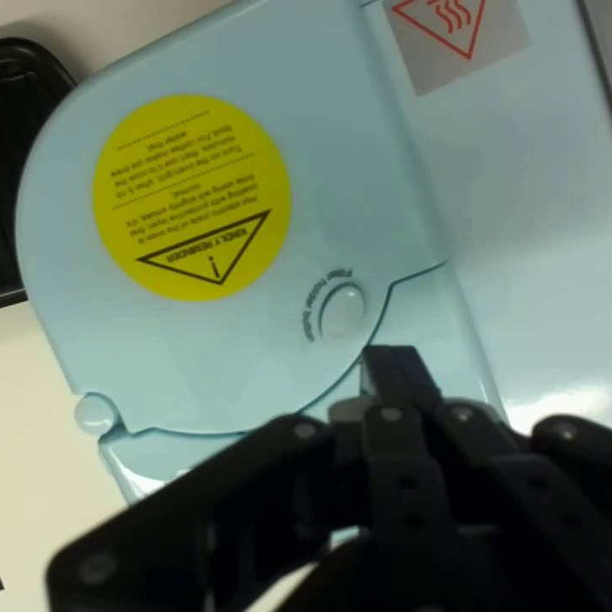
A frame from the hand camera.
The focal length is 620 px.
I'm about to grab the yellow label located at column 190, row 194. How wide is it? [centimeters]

~6.4 cm

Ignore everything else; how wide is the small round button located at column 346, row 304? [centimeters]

~1.4 cm

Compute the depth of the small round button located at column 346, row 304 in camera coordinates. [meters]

~0.198 m

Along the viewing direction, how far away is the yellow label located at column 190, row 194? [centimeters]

~19.8 cm

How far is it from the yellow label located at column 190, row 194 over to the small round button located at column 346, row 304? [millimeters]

~61 mm

